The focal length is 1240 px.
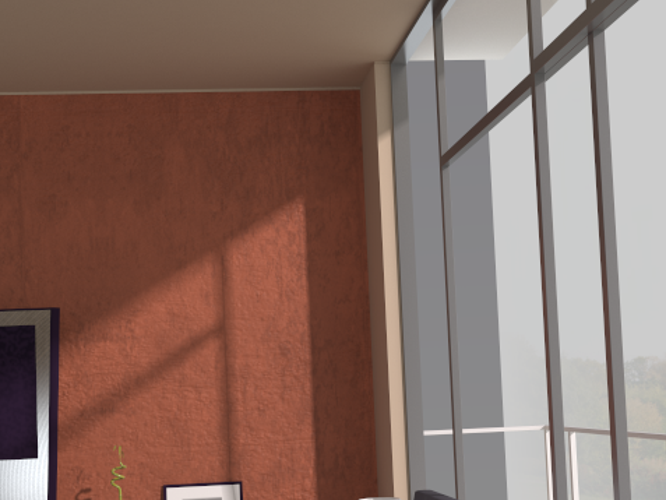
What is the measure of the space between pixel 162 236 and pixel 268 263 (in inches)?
25.5

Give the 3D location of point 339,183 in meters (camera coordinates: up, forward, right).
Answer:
(0.40, 7.49, 0.04)

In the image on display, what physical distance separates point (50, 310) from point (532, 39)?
3.56 meters

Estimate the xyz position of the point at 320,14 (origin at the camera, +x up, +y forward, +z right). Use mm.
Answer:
(1144, 6105, -62)

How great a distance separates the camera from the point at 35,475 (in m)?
6.65

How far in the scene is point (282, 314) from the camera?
7.36 meters

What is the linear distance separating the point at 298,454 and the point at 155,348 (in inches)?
41.2

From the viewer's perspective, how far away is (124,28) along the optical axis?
20.3ft

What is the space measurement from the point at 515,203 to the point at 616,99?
2800mm

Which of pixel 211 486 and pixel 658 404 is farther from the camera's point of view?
pixel 658 404

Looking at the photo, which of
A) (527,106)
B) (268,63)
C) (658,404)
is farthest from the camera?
(527,106)

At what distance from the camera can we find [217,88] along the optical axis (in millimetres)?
7461

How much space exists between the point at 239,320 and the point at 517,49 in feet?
62.1

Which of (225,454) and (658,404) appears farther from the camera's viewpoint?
(658,404)

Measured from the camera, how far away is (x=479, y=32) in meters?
6.55

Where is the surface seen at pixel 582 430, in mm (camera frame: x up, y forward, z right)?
(-913, 6222, 1262)

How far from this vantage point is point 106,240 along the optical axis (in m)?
7.29

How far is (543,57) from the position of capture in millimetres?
4148

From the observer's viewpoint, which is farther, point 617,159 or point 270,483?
point 617,159

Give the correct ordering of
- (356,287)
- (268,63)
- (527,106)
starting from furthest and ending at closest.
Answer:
1. (527,106)
2. (356,287)
3. (268,63)

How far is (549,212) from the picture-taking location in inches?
166

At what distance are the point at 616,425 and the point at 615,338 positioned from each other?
26cm

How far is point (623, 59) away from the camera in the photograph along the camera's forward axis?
24002 millimetres
